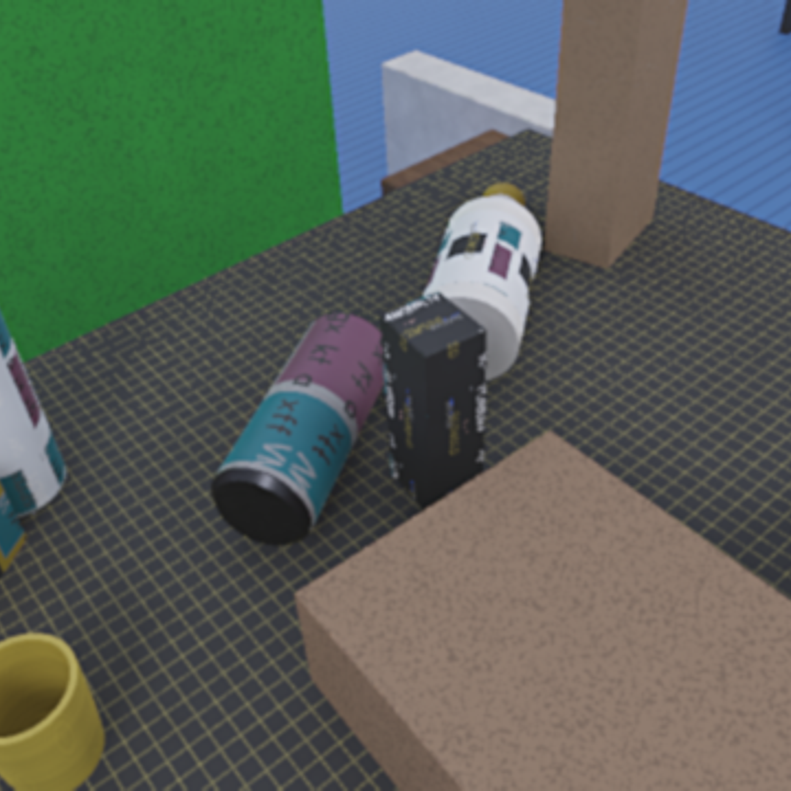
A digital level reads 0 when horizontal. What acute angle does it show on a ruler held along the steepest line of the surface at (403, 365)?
90°.
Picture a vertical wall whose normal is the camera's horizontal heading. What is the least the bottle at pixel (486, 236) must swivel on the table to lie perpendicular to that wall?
15°.
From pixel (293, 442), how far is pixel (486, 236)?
192 millimeters.
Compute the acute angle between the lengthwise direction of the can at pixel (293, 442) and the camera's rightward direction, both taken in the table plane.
72°.
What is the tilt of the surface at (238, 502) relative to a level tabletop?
90°.
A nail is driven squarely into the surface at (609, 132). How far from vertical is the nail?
90°.
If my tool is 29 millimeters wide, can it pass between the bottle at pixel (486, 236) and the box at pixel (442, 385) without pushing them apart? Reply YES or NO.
YES.
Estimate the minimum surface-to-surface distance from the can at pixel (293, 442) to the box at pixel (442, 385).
18 millimeters.
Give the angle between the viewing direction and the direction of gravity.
49°.
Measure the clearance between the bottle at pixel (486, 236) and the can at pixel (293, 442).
16 millimeters.
